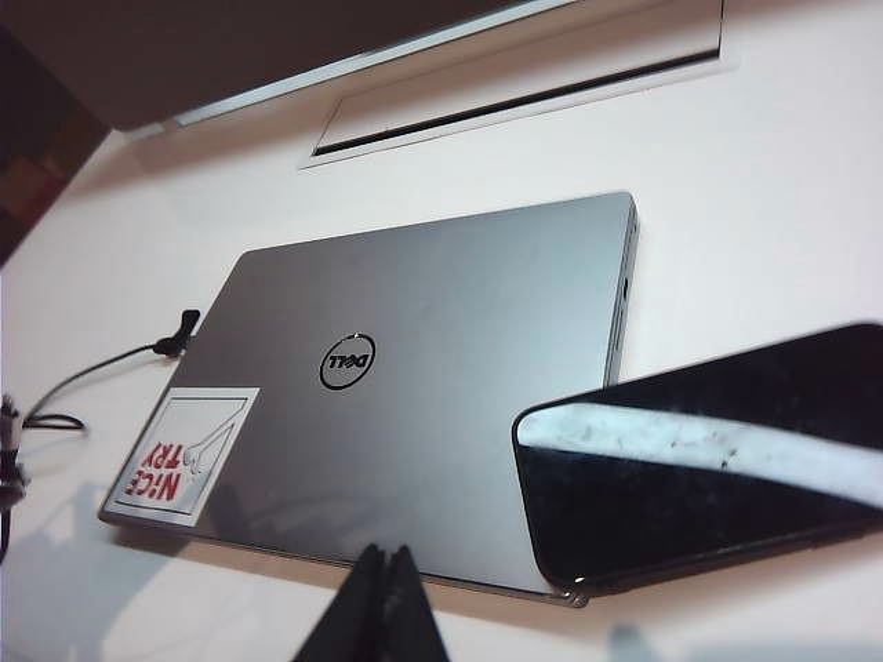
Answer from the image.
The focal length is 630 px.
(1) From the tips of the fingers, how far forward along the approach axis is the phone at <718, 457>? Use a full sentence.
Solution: Along the gripper's pointing direction, the phone at <718, 457> lies ahead of the fingertips by 4.9 in.
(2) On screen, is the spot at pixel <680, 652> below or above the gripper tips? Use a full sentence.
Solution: The spot at pixel <680, 652> appears below the gripper tips in the 2D image.
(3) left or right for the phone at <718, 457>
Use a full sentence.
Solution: Measured against the claw, the phone at <718, 457> lies right.
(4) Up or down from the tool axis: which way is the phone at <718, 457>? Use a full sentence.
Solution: For pointing at the phone at <718, 457>, the required vertical shift in the gripper frame is down.
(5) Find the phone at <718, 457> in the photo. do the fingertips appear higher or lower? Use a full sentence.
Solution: The fingertips are lower in the photo.
